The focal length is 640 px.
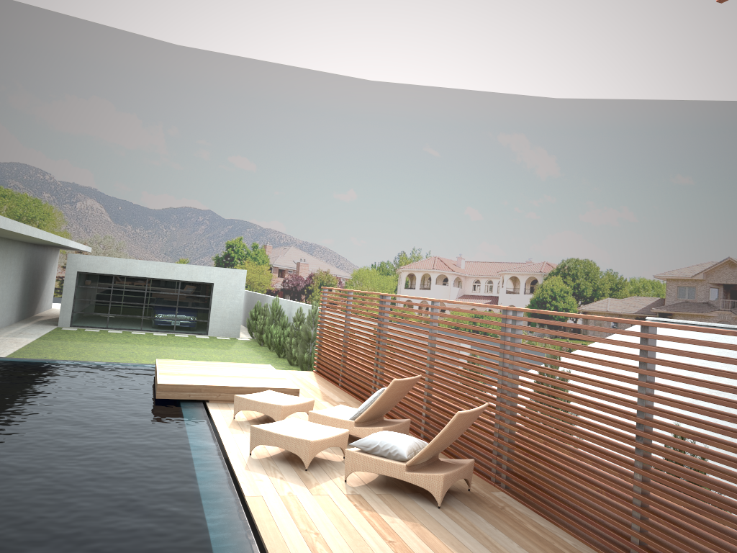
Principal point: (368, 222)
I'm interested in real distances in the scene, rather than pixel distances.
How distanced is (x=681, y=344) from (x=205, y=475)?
11.6 metres

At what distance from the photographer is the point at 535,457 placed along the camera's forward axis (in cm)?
559

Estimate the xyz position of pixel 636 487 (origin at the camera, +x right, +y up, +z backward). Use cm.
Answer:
(190, -187, -450)

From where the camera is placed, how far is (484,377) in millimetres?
6740

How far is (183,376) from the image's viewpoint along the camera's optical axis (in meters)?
9.52

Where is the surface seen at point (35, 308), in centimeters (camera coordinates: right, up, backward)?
(-1457, -374, -2784)

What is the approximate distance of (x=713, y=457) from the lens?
12.8 feet

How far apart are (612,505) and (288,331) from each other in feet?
52.7

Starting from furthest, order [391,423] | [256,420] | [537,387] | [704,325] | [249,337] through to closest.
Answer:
[249,337] > [704,325] > [256,420] > [391,423] > [537,387]

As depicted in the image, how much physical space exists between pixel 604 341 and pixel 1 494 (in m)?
4.76

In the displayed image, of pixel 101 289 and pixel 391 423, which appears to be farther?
pixel 101 289

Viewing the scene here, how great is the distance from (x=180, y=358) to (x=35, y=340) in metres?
4.90

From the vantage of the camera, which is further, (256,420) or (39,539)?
(256,420)

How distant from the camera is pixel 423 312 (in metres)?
8.21

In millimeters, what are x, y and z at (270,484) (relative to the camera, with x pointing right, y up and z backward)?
(-860, -2309, -5612)

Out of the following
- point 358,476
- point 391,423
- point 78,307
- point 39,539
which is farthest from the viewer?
point 78,307

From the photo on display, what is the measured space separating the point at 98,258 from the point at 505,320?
2166 cm

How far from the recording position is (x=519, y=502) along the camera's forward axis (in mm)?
5747

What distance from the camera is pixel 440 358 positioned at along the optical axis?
760 cm

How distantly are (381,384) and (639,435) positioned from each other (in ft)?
17.7

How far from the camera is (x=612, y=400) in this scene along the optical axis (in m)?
4.78

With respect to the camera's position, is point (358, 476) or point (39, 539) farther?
point (358, 476)

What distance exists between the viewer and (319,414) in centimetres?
744
